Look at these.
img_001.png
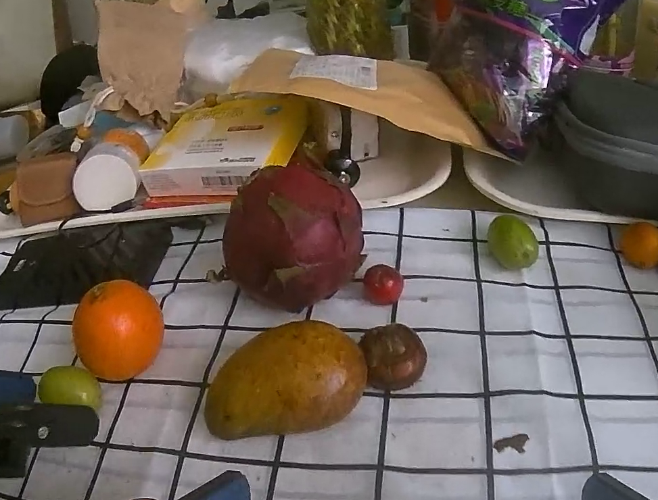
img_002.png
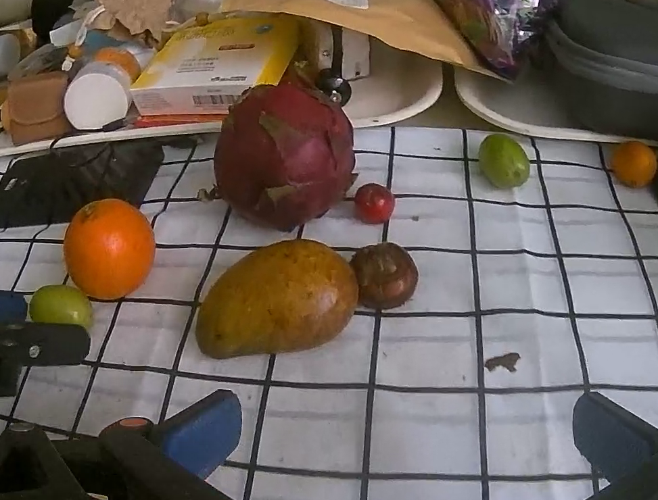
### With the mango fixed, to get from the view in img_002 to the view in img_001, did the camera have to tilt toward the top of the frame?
yes

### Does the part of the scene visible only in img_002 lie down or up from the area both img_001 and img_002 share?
down

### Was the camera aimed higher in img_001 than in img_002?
yes

